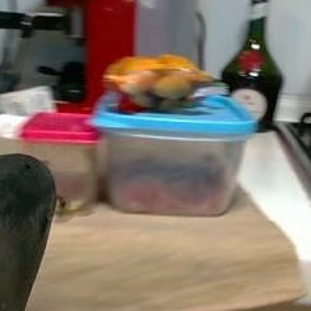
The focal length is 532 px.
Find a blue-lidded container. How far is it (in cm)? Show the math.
Position in the image: (174, 152)
Endpoints: (106, 156), (242, 156)
Apparent size = 242 − 106 = 136 px
True size ≈ 10.4 cm
Distance = focal length × true size / apparent size = 532 × 10.4 / 136 = 40.7 cm
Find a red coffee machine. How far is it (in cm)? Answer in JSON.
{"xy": [96, 4], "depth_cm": 68.1}
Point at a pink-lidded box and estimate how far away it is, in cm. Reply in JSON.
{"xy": [58, 134], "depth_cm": 39.0}
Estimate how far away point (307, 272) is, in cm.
36.8
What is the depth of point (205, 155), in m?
0.398
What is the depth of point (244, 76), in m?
0.785
